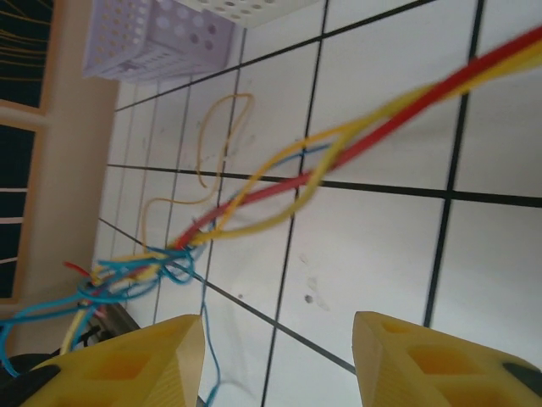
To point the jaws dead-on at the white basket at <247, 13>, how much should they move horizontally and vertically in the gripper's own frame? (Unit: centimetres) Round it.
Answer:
Left 2cm and up 9cm
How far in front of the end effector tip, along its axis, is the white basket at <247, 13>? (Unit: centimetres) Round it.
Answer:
24cm
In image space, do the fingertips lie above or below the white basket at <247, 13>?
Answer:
Below
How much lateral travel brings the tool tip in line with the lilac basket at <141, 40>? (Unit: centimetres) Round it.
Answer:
Left 11cm
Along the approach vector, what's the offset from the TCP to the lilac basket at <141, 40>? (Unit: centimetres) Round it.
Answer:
23cm
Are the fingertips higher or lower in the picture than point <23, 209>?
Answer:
Lower
